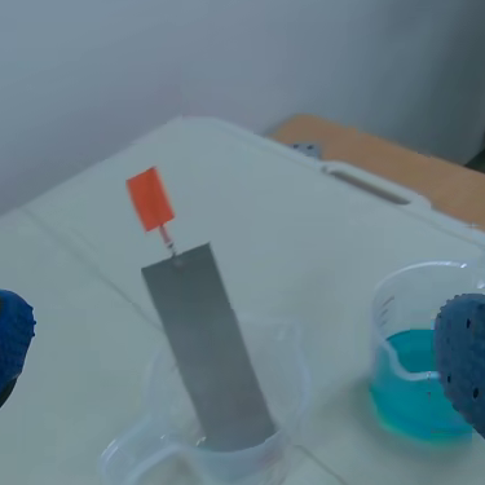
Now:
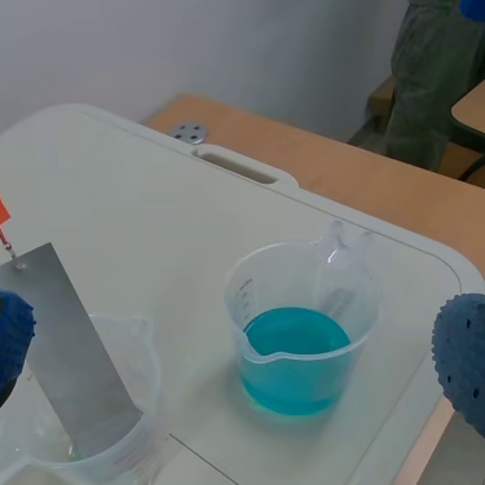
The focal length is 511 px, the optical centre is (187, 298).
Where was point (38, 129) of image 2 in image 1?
[169, 140]
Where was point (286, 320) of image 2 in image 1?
[423, 341]
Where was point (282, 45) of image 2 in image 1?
[403, 67]
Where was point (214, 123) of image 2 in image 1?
[329, 142]
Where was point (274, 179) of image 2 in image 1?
[408, 200]
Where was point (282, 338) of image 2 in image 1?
[418, 359]
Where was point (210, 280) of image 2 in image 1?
[339, 295]
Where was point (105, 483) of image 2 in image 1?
[231, 481]
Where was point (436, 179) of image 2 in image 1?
out of view
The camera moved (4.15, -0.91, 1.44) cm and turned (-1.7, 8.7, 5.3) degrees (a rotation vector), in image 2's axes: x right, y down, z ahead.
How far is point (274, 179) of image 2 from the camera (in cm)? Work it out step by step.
Same point in image 1: (408, 200)
Lens distortion: small
Corrected for the turn = (408, 200) rotated by (1.7, -8.7, -5.3) degrees = (312, 174)
Shift in x = 312 - 274 = 38 px
Pixels from centre = 312 - 187 = 125 px
Depth = (focal length * move right - pixels from centre * move ahead) / shift = (511 * 4.15 - 125 * 1.44) / 38 = (2120.65 - 180) / 38 = 1940.65 / 38 = 51.1 cm
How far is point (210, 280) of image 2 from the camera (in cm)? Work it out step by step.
Same point in image 1: (339, 295)
Lens distortion: small
Corrected for the turn = (339, 295) rotated by (1.7, -8.7, -5.3) degrees = (256, 270)
Shift in x = 256 - 210 = 46 px
Pixels from centre = 256 - 187 = 69 px
Depth = (focal length * move right - pixels from centre * move ahead) / shift = (511 * 4.15 - 69 * 1.44) / 46 = (2120.65 - 99.36) / 46 = 2021.29 / 46 = 43.9 cm
